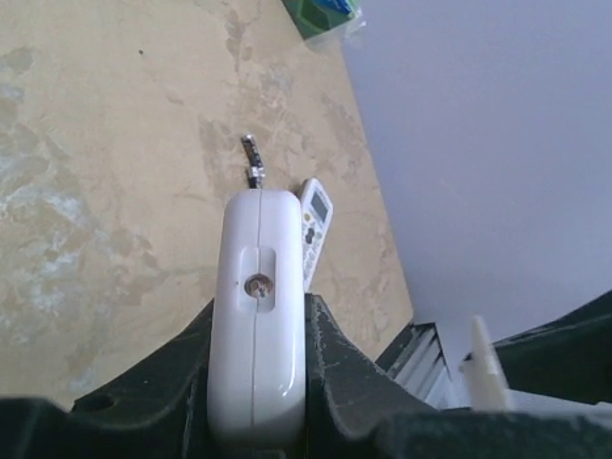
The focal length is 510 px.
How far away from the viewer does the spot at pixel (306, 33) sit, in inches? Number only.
25.2
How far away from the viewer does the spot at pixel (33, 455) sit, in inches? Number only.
1.4
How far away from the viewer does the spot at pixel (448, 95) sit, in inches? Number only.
29.2
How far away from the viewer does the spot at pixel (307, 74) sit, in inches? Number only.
25.1
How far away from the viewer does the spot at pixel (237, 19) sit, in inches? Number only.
20.5
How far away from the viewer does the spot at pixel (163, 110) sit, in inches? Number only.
15.4
